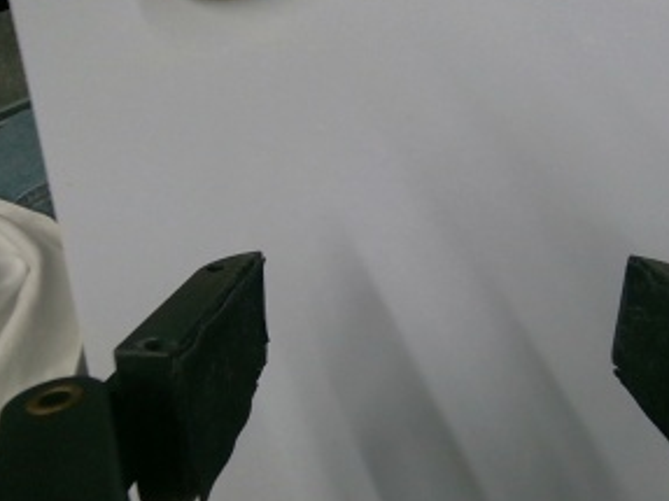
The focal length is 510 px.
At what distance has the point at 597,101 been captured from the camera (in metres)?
0.15

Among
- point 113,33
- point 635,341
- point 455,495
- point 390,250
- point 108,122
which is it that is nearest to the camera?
point 635,341

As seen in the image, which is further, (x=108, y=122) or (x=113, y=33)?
(x=113, y=33)

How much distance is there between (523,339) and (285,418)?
0.06m

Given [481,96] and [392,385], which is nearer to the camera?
[392,385]

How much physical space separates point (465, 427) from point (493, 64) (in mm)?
115

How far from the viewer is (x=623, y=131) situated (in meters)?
0.14

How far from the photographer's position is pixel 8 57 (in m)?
1.11

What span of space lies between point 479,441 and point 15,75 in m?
1.25

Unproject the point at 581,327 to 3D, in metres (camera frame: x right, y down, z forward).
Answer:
(0.062, 0.019, 0.122)

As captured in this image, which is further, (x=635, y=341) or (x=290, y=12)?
(x=290, y=12)

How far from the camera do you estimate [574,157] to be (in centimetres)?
14.1

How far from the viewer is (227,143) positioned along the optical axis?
0.574 ft

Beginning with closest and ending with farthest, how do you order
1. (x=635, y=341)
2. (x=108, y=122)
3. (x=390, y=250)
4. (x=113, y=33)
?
1. (x=635, y=341)
2. (x=390, y=250)
3. (x=108, y=122)
4. (x=113, y=33)

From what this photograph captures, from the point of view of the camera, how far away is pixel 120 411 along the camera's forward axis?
68mm

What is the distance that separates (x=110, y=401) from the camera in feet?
0.22

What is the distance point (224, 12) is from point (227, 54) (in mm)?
23

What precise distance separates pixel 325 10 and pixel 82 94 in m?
0.10

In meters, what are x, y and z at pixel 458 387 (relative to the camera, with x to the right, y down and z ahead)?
(0.031, 0.034, 0.124)

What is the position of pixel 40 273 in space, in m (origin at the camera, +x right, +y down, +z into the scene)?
(-0.148, 0.012, 0.276)

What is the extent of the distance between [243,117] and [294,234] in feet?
0.17

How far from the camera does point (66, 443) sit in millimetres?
58

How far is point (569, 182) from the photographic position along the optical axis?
13.8cm
